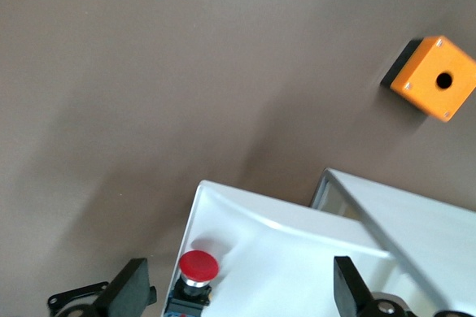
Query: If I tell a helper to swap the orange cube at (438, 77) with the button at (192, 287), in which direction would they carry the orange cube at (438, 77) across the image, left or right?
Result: left
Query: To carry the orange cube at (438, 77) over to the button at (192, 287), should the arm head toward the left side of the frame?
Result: yes
